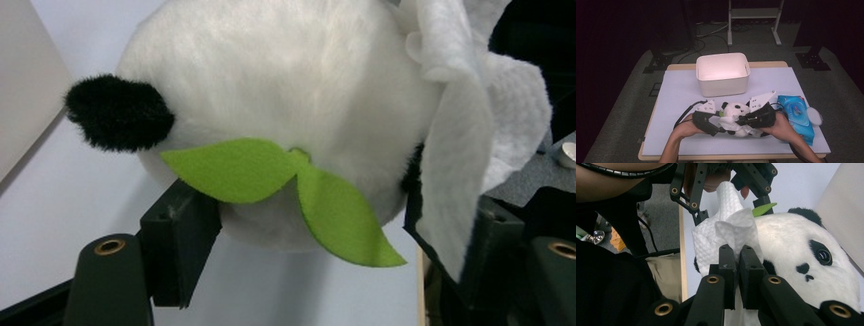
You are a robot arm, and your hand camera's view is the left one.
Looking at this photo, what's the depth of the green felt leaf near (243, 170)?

The estimated depth of the green felt leaf near (243, 170) from the camera is 7 cm.

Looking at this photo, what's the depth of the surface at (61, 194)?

The estimated depth of the surface at (61, 194) from the camera is 21 cm.

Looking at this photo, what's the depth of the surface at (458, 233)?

The estimated depth of the surface at (458, 233) from the camera is 7 cm.

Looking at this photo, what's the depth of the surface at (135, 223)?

The estimated depth of the surface at (135, 223) from the camera is 20 cm.

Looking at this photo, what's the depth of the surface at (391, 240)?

The estimated depth of the surface at (391, 240) from the camera is 22 cm.

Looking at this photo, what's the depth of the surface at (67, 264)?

The estimated depth of the surface at (67, 264) from the camera is 18 cm.

